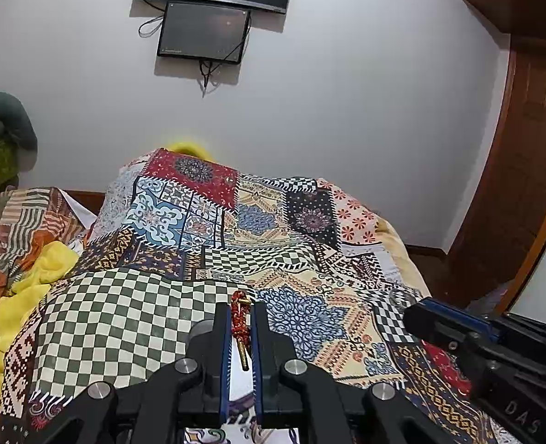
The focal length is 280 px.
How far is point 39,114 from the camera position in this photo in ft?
3.492

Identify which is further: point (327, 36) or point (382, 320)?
point (327, 36)

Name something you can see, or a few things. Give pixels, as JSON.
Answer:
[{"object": "wooden door", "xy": [517, 173]}]

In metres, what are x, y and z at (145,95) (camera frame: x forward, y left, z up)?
(1.205, 0.611, 0.643)

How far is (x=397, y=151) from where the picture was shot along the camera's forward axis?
162.4 centimetres

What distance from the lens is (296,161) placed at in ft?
5.073

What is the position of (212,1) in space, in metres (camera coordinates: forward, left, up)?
(1.003, 0.242, 1.035)

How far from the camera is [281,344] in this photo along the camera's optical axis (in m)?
0.092

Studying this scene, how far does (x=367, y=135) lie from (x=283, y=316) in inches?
57.19

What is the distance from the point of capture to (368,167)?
1.643 metres

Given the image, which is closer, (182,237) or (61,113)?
(182,237)

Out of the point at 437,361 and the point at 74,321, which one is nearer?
the point at 74,321

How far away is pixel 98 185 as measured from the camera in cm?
135.7

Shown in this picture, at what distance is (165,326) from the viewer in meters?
0.283

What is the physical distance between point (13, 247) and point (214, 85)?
1122 millimetres

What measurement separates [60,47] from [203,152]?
40.00 inches

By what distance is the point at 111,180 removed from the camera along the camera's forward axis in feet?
4.470

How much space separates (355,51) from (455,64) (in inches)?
31.88
